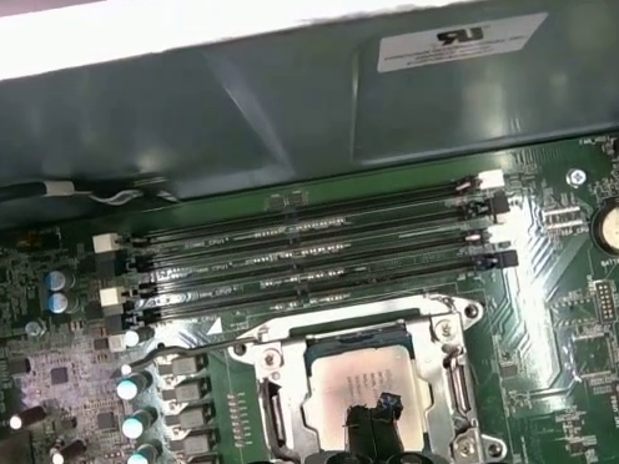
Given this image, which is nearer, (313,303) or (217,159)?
(217,159)

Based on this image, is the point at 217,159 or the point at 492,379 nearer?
the point at 217,159

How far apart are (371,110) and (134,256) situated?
4.72 inches

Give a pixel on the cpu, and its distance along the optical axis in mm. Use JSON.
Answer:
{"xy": [340, 382], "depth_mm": 192}

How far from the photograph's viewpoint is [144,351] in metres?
0.207

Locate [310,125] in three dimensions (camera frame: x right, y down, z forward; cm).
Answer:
(0.0, -2.9, 13.6)

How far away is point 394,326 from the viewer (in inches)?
7.71

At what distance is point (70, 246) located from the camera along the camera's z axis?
0.695ft

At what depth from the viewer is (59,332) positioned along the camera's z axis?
0.689ft

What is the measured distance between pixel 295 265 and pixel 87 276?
87 millimetres

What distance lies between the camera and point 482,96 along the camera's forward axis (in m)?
0.131

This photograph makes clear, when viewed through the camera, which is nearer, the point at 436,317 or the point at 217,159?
the point at 217,159

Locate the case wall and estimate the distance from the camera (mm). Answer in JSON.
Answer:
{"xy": [318, 79], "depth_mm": 103}

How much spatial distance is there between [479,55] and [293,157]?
3.18 inches

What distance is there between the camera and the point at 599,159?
198mm

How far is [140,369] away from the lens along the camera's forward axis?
0.206m

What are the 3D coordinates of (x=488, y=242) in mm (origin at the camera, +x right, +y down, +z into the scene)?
(69, 4, 188)

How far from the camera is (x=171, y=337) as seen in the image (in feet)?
0.676

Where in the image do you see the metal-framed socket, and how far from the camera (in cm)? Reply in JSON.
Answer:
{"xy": [270, 408], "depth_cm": 19.7}

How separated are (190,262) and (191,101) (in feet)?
0.358
